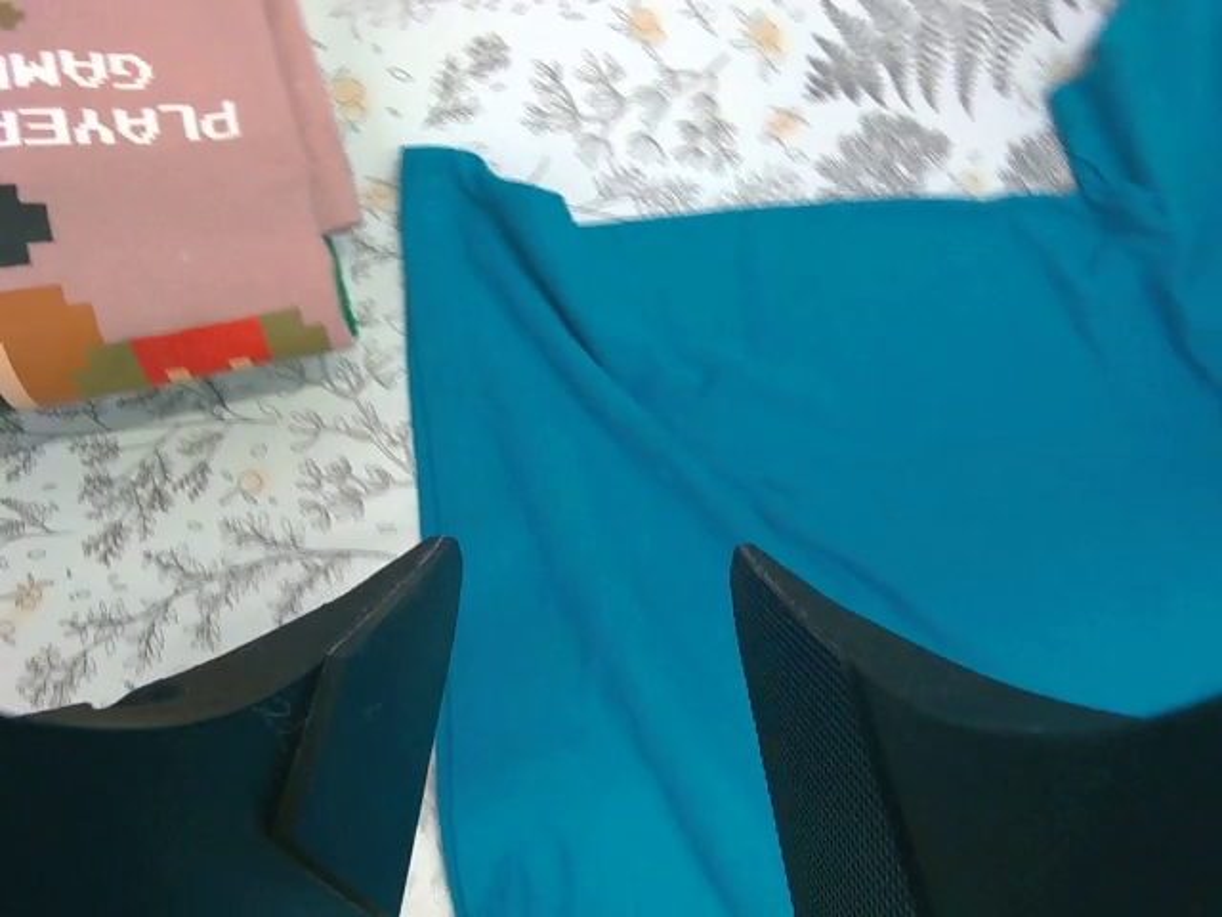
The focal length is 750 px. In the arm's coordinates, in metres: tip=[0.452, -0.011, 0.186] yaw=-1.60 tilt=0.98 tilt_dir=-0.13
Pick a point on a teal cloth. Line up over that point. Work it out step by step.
Teal cloth: at (948, 405)
Spot straight below the gripper: (533, 544)
Offset right in the image ~ 0.191 m
Offset up in the image ~ 0.064 m
Image right, in the arm's axes = (cos(yaw), sin(yaw)) = (cos(-1.60), sin(-1.60)) = (-0.029, -1.000)
Image up, in the arm's axes = (-sin(yaw), cos(yaw)) = (1.000, -0.029)
Move = offset right * image right + offset up * image up = 0.191 * (-0.029, -1.000) + 0.064 * (1.000, -0.029) = (0.058, -0.193) m
Goal = tip + move = (0.452, -0.011) + (0.058, -0.193) = (0.510, -0.204) m
Distance to move = sqrt(0.058**2 + (-0.193)**2) = 0.202 m
Lined up to begin with (within 0.02 m)? 0.202 >= 0.02, so no
